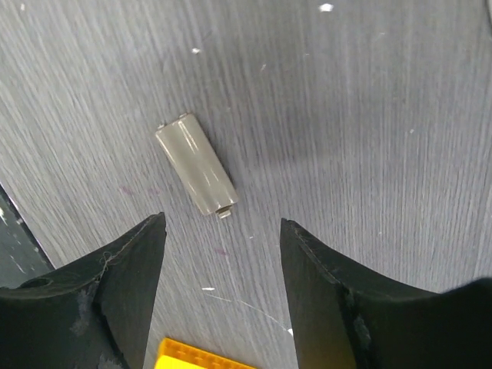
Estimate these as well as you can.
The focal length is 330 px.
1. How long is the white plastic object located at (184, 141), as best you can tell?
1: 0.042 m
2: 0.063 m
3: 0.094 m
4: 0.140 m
2
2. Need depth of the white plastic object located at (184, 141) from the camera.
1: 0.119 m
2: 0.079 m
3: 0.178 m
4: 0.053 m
3
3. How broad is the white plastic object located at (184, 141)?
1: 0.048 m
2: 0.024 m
2
